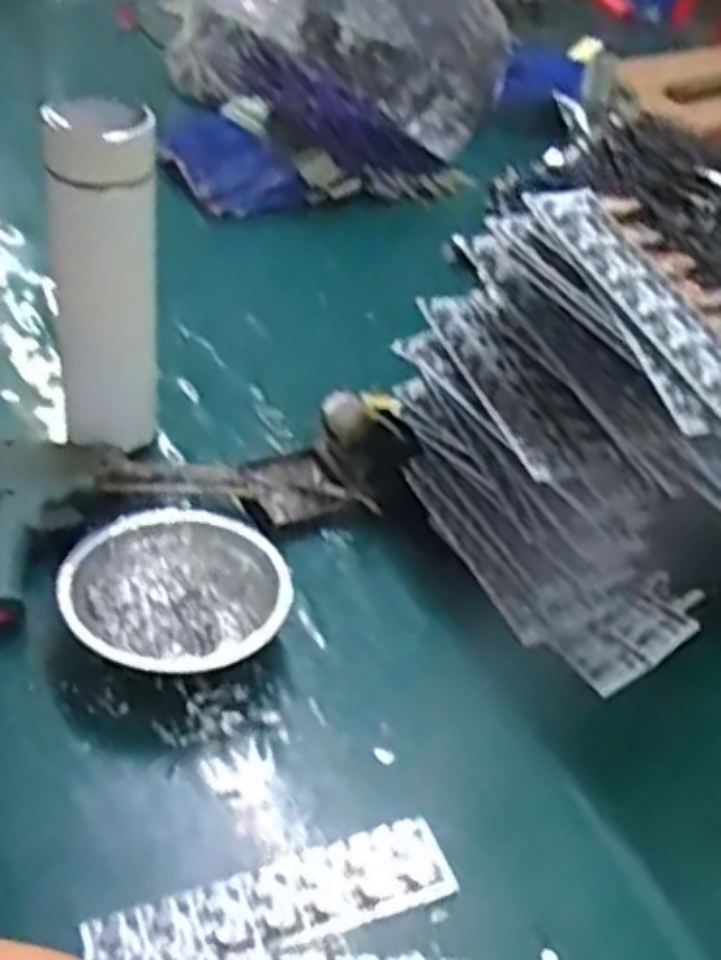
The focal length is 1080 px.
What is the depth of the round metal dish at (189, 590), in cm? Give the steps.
Endpoints: (55, 590), (294, 590)
Physical size: about 14.1 cm
Apparent size = 294 - 55 = 239 px
Distance from the camera = focal length * physical size / apparent size = 1080 * 14.1 / 239 = 63.7 cm
